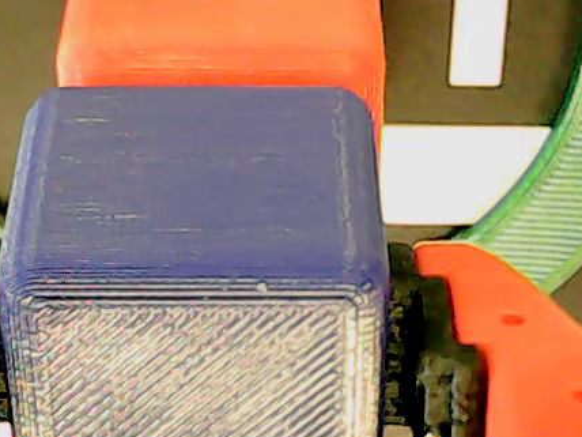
1. Work out how far the red cube at (219, 10) is from pixel (48, 76). In inches, please. Number only.
1.0
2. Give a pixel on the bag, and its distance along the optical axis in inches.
No bag in view
